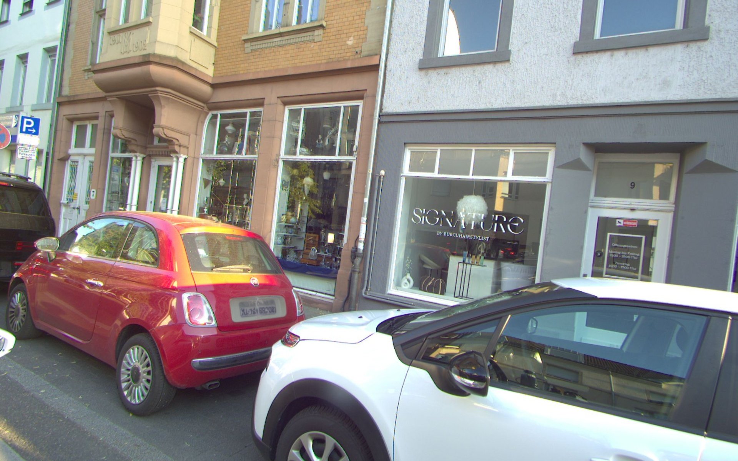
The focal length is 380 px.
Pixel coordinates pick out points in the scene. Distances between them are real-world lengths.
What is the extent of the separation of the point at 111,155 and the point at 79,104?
2.39m

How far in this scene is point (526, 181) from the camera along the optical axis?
5640 mm

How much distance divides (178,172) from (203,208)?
1.00m

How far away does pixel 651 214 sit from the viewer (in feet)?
17.5

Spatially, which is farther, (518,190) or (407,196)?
(518,190)

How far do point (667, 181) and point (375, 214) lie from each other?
169 inches

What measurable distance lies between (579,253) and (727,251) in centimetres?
154

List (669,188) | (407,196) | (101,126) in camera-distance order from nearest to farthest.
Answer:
(669,188) → (407,196) → (101,126)

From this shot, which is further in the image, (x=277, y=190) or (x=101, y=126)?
(x=101, y=126)

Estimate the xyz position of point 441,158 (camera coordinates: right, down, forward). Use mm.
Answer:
(1197, -1346, 6408)

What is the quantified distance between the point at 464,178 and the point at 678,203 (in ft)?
9.24

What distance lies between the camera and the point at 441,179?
20.5ft

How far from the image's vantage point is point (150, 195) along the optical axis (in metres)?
9.84

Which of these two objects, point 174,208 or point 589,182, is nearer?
point 589,182

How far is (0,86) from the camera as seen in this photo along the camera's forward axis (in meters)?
14.7

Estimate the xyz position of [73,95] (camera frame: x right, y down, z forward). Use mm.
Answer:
(-9421, -4446, 12005)

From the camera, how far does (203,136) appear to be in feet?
30.2

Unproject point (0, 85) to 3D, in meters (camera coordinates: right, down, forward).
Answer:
(-14.40, -5.82, 14.75)

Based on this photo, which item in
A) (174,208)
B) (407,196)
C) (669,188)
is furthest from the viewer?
(174,208)

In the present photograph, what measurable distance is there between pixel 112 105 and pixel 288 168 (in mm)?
4818

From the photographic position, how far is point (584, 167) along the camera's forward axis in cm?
531

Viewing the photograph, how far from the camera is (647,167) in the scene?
5.46 meters

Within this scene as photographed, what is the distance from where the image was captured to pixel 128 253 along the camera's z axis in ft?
10.8
